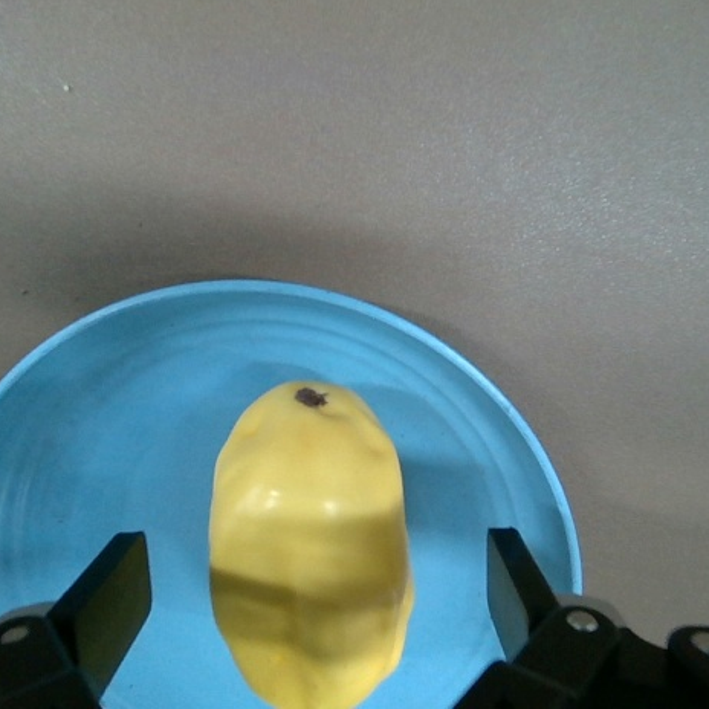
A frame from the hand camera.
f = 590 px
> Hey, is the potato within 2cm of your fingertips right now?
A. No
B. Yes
A. No
